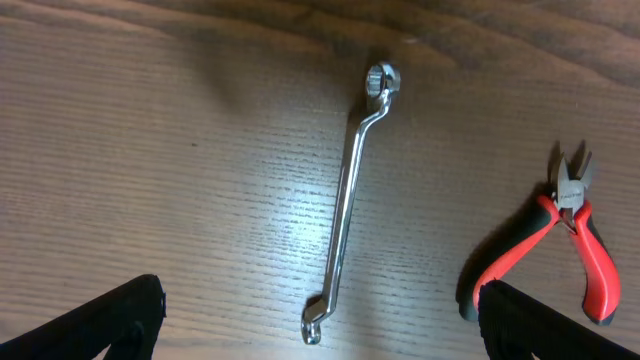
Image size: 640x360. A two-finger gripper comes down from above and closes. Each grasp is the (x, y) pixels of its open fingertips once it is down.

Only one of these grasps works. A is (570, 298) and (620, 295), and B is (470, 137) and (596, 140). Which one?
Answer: A

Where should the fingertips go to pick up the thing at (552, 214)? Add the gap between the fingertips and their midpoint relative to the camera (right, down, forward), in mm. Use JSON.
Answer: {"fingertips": [[462, 245], [626, 237]], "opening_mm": 89, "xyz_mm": [123, 34, 180]}

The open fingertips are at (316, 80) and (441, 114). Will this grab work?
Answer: Yes

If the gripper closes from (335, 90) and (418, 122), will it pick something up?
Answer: Yes

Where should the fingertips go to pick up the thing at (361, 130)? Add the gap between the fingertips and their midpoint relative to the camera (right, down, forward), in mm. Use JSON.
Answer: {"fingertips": [[338, 100], [416, 116]], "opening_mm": 39, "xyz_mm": [27, -35, 158]}

